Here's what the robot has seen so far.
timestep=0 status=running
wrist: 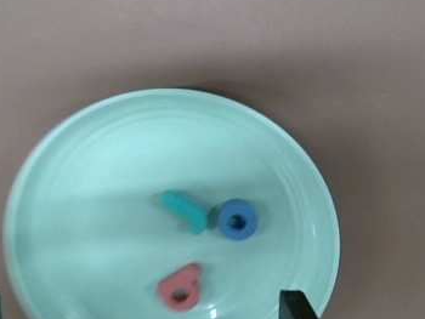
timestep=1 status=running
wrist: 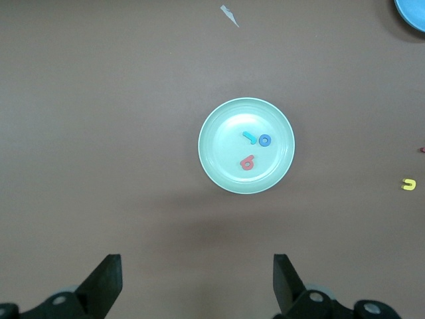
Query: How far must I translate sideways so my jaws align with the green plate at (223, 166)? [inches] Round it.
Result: 1 inch right.
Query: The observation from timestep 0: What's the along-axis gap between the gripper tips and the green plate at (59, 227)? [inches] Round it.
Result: 5 inches.
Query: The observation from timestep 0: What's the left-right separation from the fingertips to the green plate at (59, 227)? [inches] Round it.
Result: 2 inches left.
